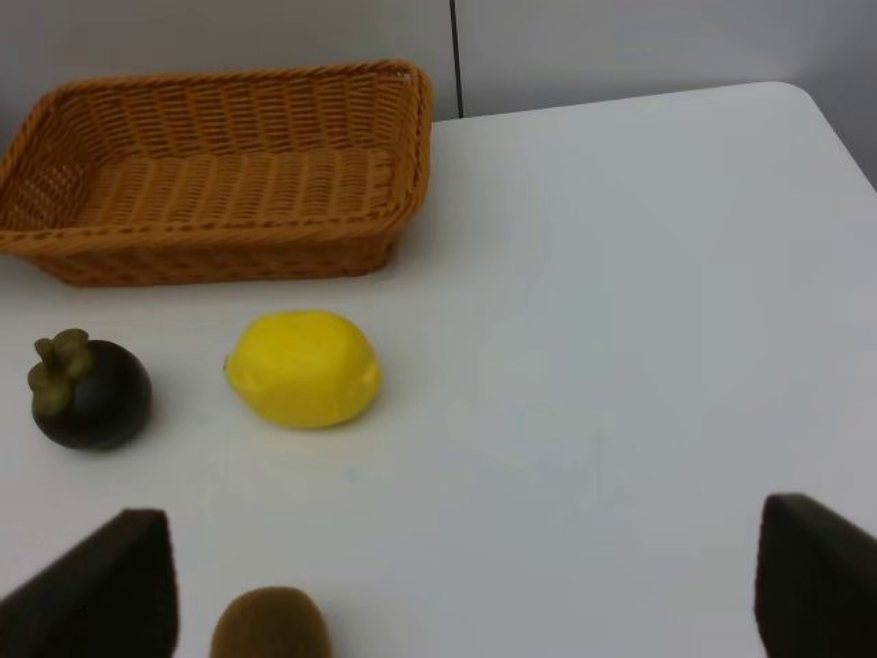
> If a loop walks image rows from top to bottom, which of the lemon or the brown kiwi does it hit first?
the lemon
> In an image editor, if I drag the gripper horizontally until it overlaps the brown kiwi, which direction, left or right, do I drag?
left
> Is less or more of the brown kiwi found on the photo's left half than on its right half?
more
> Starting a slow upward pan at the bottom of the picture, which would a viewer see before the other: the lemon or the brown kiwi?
the brown kiwi
